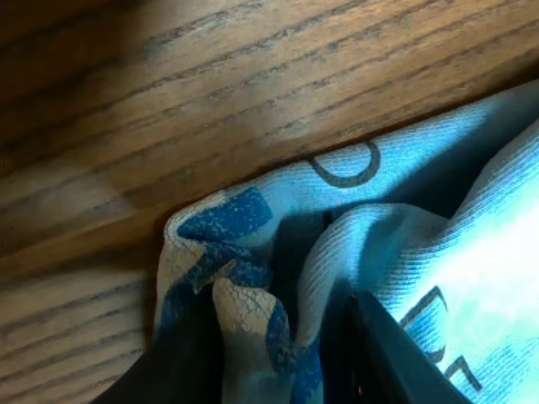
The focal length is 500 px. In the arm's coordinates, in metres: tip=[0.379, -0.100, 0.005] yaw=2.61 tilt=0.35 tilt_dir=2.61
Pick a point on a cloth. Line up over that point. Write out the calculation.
Cloth: pixel (538, 221)
Where the gripper would land: (286, 309)
Gap right in the picture ~ 0.056 m
Gap up in the picture ~ 0.009 m
Picture right, in the arm's axes = (cos(yaw), sin(yaw)) = (cos(2.61), sin(2.61)) = (-0.862, 0.507)
Picture up, in the arm's axes = (-sin(yaw), cos(yaw)) = (-0.507, -0.862)
Move = gap right * picture right + gap up * picture up = 0.056 * (-0.862, 0.507) + 0.009 * (-0.507, -0.862) = (-0.053, 0.021) m
Target = tip + move = (0.379, -0.100) + (-0.053, 0.021) = (0.326, -0.079) m
Distance to move = sqrt((-0.053)**2 + 0.021**2) = 0.057 m
Lined up before moving (within 0.02 m)? 0.057 >= 0.02, so no
